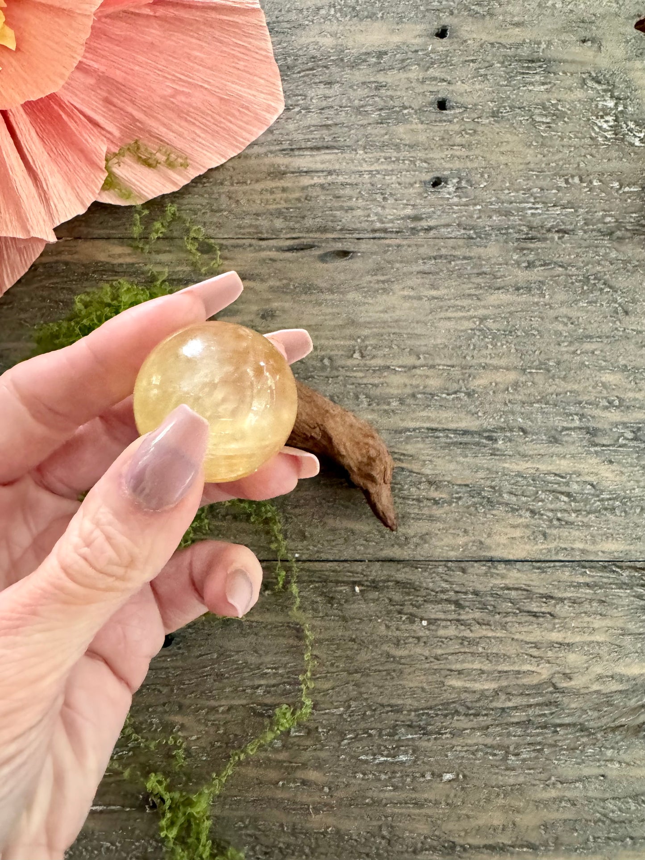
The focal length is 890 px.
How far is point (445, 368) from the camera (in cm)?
29.2
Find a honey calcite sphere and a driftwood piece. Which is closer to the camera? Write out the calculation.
Honey calcite sphere: at (222, 393), depth ≈ 19.8 cm
Driftwood piece: at (347, 449), depth ≈ 27.6 cm
Compare the depths: 19.8 < 27.6
Closer: honey calcite sphere
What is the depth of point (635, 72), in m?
0.290
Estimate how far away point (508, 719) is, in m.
0.290
